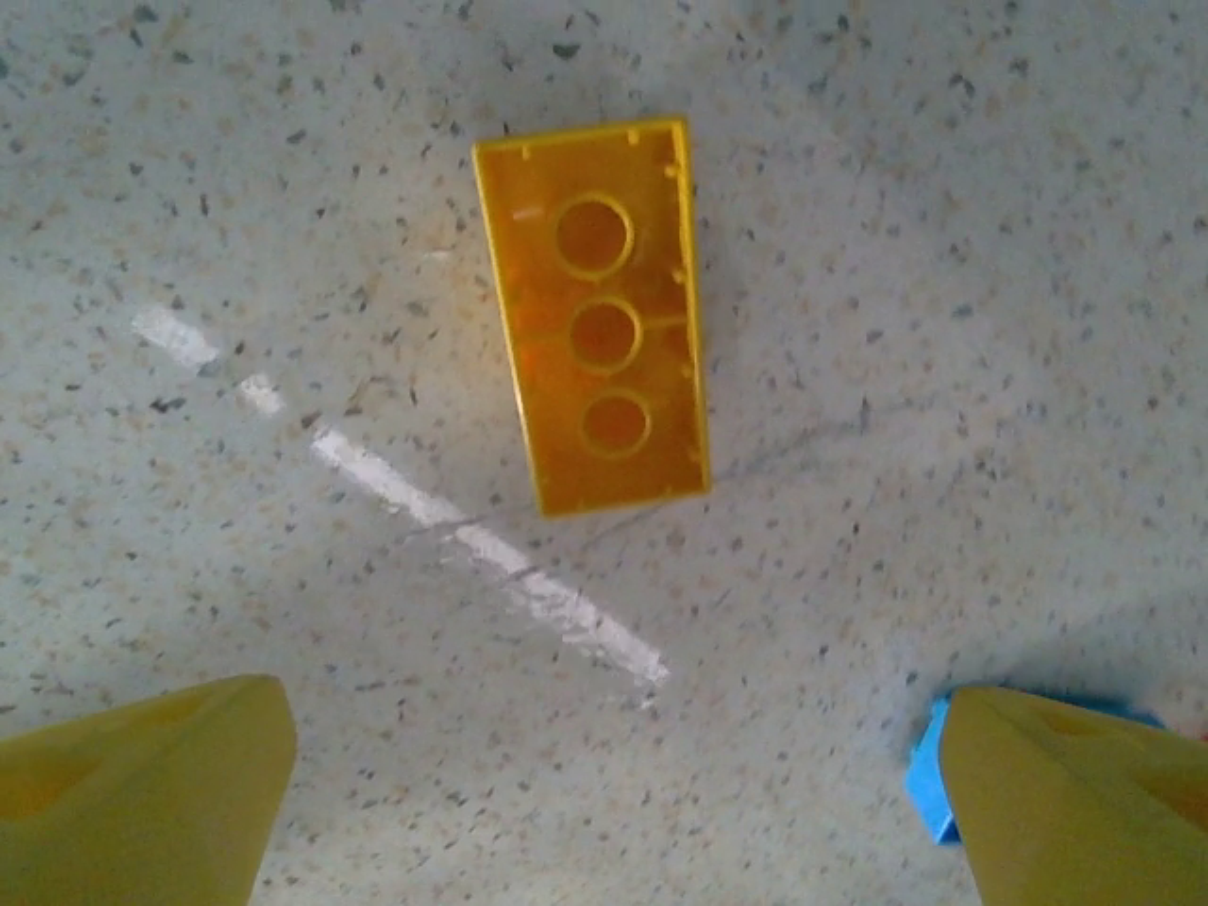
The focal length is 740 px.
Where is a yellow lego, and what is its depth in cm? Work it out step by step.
Position in the image: (586, 206)
Edges: (579, 130), (629, 503)
Apparent span = √((629 - 579)² + (503 - 130)²) = 376 px
Actual span ≈ 6.2 cm
Distance = focal length · actual span / apparent span = 740 · 6.2 / 376 = 12.2 cm
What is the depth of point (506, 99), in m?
0.123
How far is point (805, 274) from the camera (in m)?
0.142
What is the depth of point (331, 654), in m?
0.168
